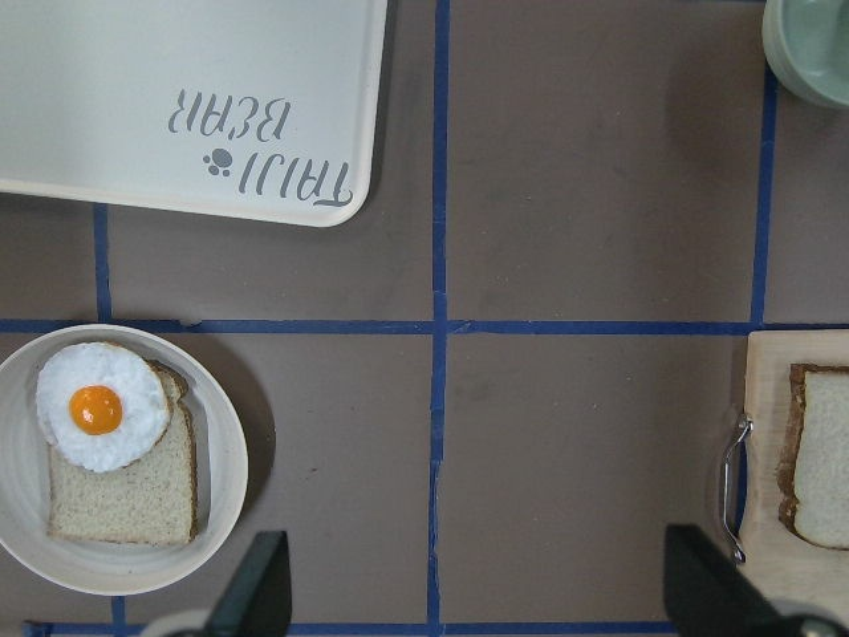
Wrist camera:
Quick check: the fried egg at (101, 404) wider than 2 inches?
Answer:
Yes.
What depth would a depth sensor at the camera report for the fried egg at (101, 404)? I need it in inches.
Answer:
16.8
